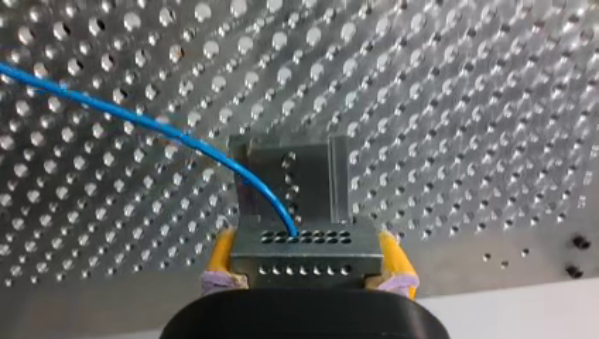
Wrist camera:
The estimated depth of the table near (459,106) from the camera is 27.7 centimetres.
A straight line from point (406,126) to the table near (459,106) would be 3.6 centimetres long.
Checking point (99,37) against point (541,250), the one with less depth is point (99,37).
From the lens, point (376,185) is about 30.2 centimetres away.
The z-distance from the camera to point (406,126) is 28.2 centimetres.
